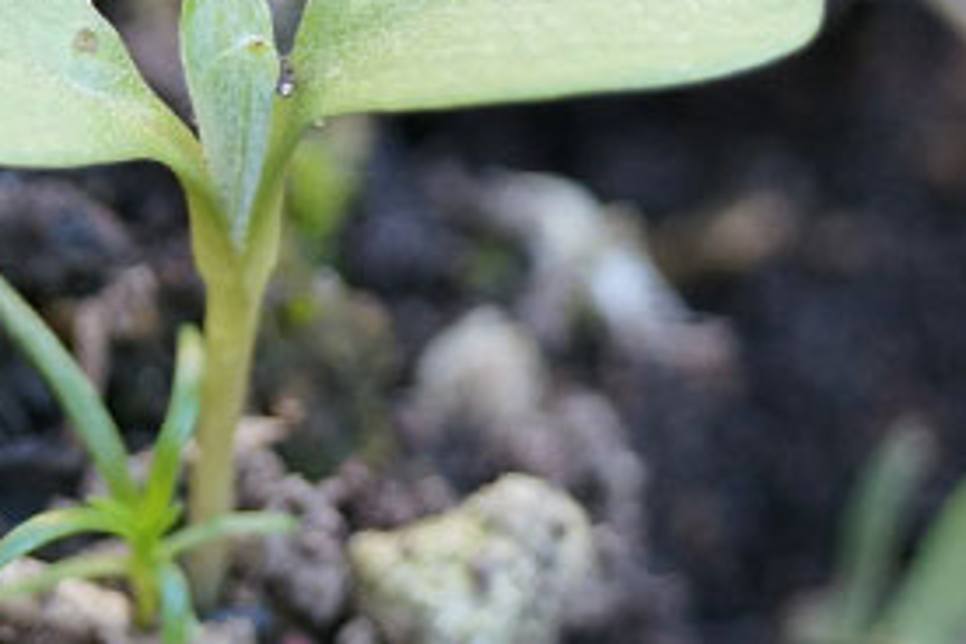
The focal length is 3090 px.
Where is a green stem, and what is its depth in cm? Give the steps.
Pixel: (225, 362)
Opposite edges: (201, 607), (278, 180)
Size in the image = √((278 − 201)² + (607 − 180)²) = 434 px
Physical size ≈ 1.8 cm
Depth = focal length × physical size ÷ size in the image = 3090 × 1.8 ÷ 434 = 12.8 cm
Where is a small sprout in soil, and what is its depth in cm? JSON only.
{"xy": [369, 36], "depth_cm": 11.8}
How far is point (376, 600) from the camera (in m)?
0.14
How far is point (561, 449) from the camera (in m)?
0.15
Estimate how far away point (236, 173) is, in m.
0.12
